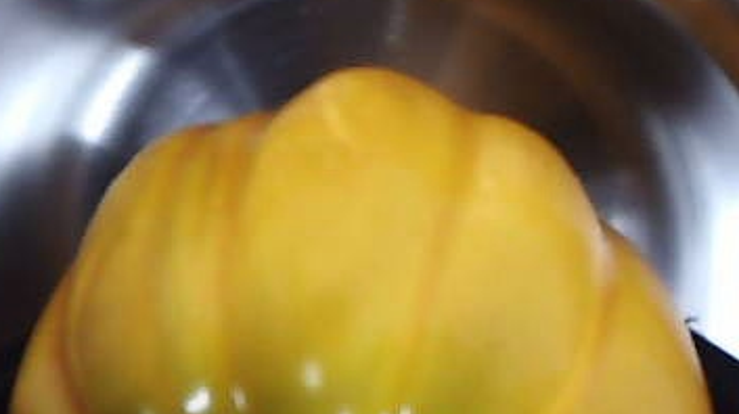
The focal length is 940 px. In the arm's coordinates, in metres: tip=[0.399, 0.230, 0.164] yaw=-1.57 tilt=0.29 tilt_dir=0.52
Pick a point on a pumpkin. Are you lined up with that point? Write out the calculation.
Pumpkin: pixel (361, 356)
Where the gripper would land: (363, 359)
Error right in the image ~ 0.005 m
Error up in the image ~ 0.017 m
Image right, in the arm's axes = (cos(yaw), sin(yaw)) = (cos(-1.57), sin(-1.57)) = (0.001, -1.000)
Image up, in the arm's axes = (-sin(yaw), cos(yaw)) = (1.000, 0.001)
Move = error right * image right + error up * image up = 0.005 * (0.001, -1.000) + 0.017 * (1.000, 0.001) = (0.017, -0.005) m
New position = tip + move = (0.399, 0.230) + (0.017, -0.005) = (0.416, 0.225) m
Length of the move = sqrt(0.017**2 + (-0.005)**2) = 0.018 m
Lined up (within 0.02 m)? 0.018 < 0.02, so yes
